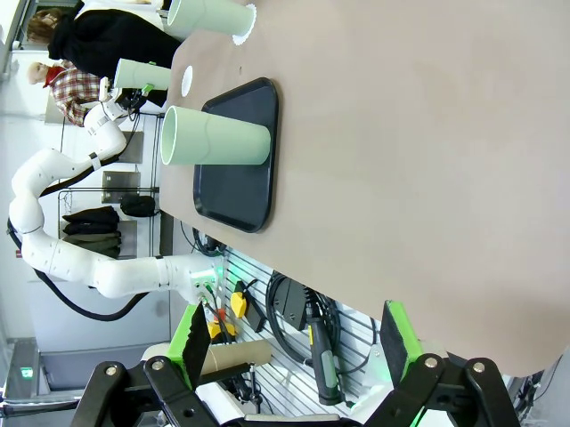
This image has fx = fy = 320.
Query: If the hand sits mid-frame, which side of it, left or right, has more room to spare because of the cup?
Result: Right.
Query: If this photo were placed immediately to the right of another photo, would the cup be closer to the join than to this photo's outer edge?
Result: Yes.
